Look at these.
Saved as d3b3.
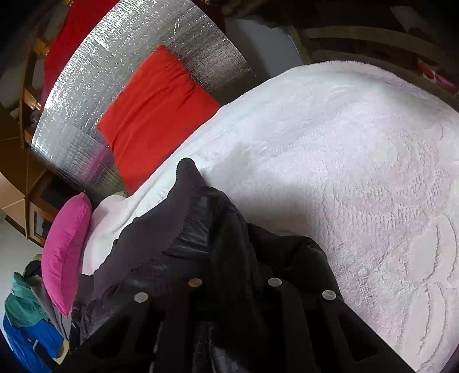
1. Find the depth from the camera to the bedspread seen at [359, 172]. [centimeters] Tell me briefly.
Depth: 11.0cm.
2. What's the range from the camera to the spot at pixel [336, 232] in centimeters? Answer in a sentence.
I'd say 10.4cm.
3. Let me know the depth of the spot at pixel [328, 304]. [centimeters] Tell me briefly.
About 6.1cm from the camera.
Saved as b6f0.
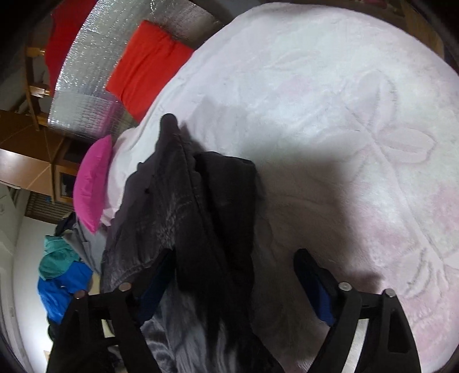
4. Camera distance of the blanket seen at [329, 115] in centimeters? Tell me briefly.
About 11.0cm.
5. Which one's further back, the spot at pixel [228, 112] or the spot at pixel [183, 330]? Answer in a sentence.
The spot at pixel [228, 112] lies farther out.
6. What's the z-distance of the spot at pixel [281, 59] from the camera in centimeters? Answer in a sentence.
It's about 15.2cm away.
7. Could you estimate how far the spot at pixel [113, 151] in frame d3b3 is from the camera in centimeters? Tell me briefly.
Roughly 52.2cm.
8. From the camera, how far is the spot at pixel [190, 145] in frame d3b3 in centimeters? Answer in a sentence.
It's 34.0cm away.
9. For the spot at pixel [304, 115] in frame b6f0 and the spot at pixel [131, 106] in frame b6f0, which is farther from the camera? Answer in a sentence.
It's the spot at pixel [131, 106] in frame b6f0.
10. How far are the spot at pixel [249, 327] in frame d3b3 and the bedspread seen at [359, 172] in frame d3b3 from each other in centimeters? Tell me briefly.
Roughly 12.9cm.
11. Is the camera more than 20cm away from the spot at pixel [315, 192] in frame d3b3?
Nope
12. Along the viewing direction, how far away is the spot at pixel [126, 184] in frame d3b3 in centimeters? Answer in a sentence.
The depth is 49.4cm.
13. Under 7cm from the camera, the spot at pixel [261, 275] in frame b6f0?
Nope
